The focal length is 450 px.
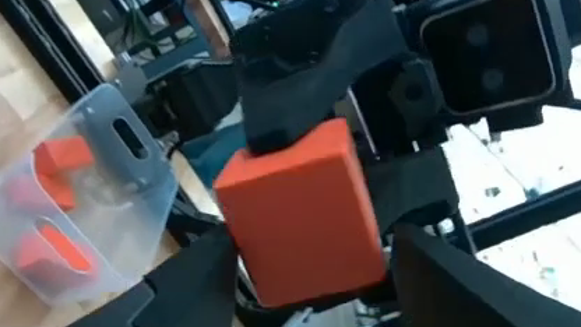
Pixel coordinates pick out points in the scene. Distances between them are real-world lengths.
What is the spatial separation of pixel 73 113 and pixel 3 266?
162mm

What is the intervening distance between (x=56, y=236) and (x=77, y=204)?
0.428ft

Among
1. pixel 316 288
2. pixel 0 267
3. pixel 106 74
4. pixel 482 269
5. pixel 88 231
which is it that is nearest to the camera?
pixel 482 269

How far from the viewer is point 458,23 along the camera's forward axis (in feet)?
0.642

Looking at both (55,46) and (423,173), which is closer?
(423,173)

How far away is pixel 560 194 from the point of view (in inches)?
24.51

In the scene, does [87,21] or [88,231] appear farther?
[87,21]

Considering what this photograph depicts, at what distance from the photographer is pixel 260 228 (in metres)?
0.100

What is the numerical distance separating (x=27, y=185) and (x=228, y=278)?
0.297 meters

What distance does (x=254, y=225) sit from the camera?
100 mm

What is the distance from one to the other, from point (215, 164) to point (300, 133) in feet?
1.627

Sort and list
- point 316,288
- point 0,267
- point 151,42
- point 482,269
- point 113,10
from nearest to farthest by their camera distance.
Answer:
point 482,269, point 316,288, point 0,267, point 113,10, point 151,42

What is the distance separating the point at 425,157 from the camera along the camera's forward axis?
18.8 cm

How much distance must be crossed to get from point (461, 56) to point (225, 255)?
0.158m

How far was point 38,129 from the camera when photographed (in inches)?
18.17

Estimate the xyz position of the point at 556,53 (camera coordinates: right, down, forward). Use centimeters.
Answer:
(10.9, -4.5, 18.6)

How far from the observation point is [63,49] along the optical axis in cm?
55.5

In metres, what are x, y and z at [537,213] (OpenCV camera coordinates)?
(0.340, 0.068, 0.626)

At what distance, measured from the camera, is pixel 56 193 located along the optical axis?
0.427 m

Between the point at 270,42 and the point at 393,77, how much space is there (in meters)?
0.053

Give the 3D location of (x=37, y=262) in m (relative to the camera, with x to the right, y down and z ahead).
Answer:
(-0.203, 0.079, 0.355)

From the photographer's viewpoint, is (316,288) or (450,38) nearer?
(316,288)

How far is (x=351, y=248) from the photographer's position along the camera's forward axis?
101 millimetres
